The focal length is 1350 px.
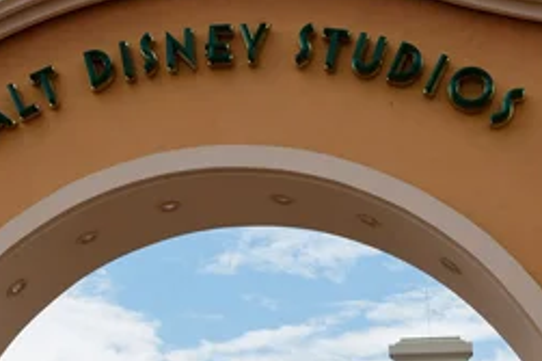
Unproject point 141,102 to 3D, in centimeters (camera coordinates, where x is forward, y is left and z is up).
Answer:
(940, 90, 54)

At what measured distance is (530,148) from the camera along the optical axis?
8907mm

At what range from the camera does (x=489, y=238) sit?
8698 mm

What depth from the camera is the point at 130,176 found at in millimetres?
9147

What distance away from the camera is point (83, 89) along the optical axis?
9.49m

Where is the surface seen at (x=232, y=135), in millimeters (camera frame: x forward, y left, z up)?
(9211, 264, 308)

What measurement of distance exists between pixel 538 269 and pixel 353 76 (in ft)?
5.86

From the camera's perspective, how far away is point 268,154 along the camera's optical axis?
9093 mm

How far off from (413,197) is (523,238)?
73 cm

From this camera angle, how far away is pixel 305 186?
916cm

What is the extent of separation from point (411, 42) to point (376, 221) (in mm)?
1229

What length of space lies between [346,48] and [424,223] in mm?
1359

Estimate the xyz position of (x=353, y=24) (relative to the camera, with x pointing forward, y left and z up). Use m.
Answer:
(9.37, -0.56, 1.06)

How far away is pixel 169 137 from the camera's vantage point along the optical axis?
9.27 meters

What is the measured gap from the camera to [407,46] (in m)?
9.18

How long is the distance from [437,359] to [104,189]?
7.88m

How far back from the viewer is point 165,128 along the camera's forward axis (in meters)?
9.30

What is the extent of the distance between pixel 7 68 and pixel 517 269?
383 cm
